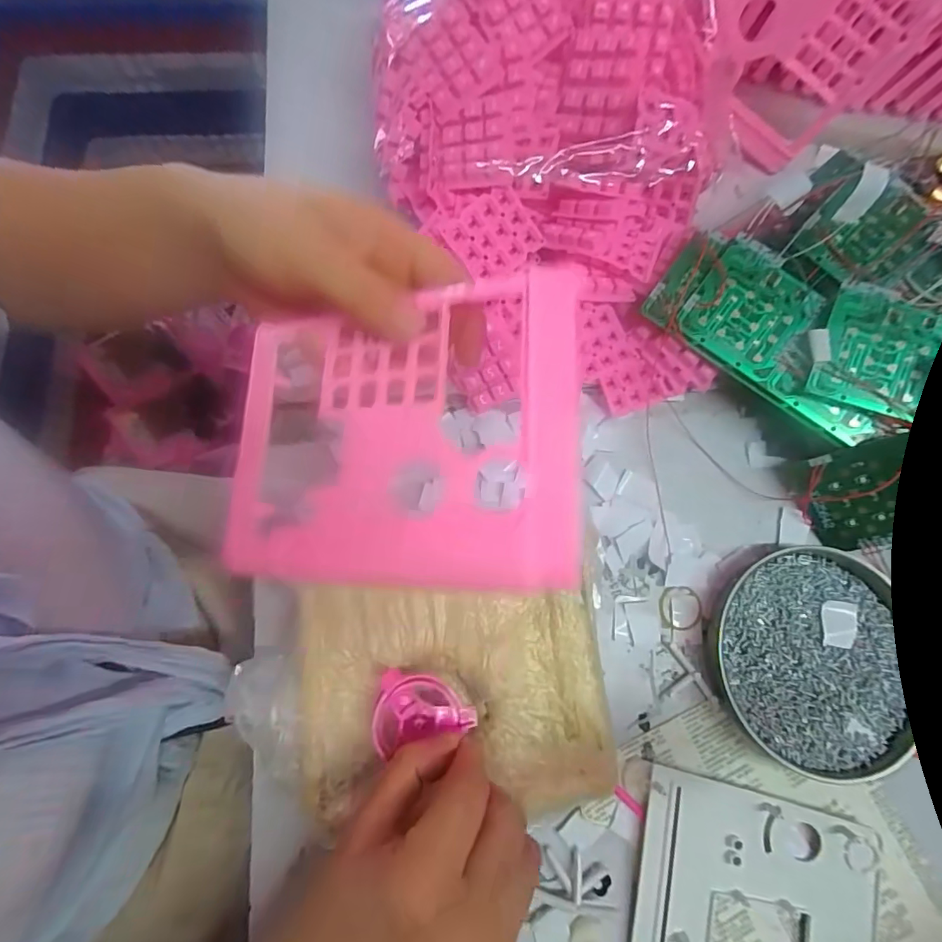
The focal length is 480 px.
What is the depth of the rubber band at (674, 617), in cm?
32.2
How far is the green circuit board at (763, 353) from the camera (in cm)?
31.7
